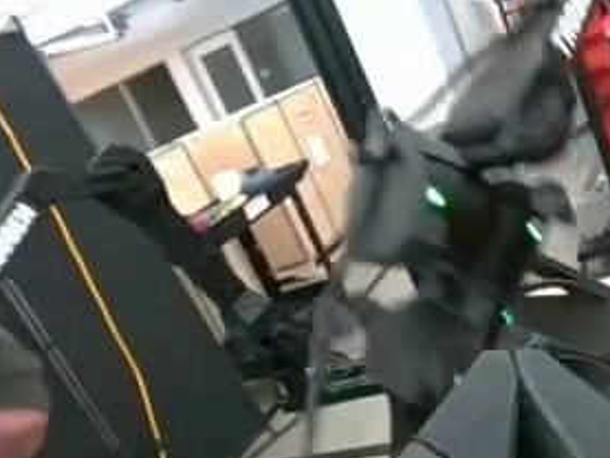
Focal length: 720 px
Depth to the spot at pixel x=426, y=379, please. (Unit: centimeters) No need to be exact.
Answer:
39 cm.
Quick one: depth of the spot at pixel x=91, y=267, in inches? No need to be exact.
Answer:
112 in.
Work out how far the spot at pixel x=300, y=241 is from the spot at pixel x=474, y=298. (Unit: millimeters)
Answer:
3523 mm.
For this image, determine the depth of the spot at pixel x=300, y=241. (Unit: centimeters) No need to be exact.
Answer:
393 cm.
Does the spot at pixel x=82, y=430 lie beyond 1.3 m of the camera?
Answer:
Yes.
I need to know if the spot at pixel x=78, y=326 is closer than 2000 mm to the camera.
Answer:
No.
